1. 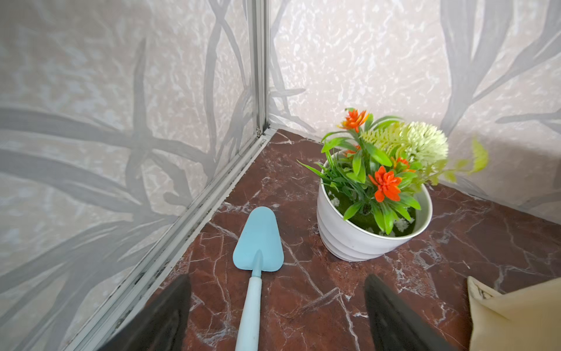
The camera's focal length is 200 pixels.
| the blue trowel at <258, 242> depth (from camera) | 29.4 cm |
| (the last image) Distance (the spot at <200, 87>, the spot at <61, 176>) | 20.7 cm |
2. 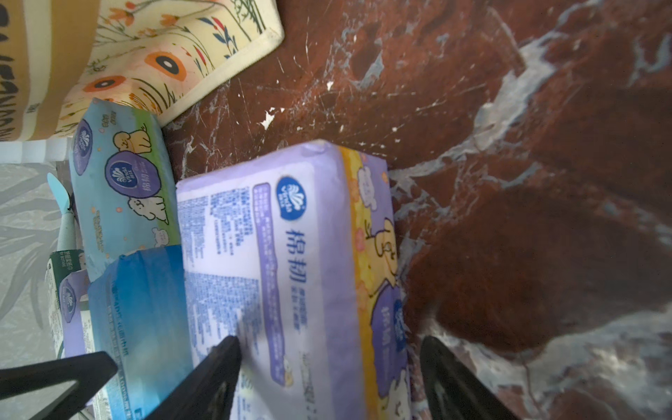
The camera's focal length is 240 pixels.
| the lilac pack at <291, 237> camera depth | 7.5 cm |
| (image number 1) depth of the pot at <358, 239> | 21.3 cm |
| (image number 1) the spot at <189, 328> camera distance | 23.5 cm |
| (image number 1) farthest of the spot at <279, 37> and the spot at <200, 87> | the spot at <279, 37> |
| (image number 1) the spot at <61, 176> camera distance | 20.3 cm |
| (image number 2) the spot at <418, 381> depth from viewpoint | 11.4 cm |
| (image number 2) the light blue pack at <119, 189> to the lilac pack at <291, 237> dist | 19.9 cm |
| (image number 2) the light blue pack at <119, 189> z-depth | 19.3 cm |
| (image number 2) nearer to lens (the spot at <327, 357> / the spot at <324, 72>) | the spot at <327, 357> |
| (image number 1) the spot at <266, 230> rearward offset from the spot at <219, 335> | 7.1 cm |
